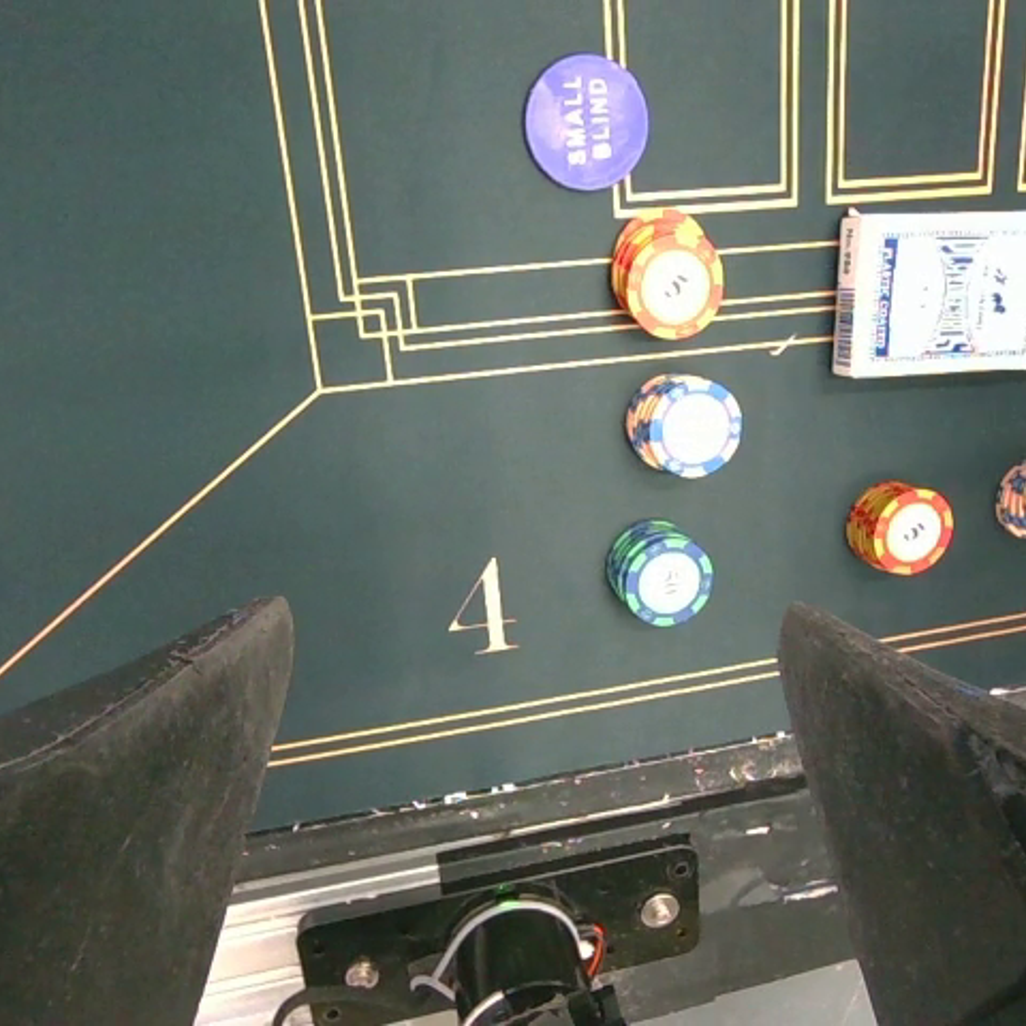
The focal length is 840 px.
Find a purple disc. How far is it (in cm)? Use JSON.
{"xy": [586, 105], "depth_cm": 31.4}
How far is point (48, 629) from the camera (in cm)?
32.9
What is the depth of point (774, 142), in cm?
33.5
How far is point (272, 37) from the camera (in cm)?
28.9
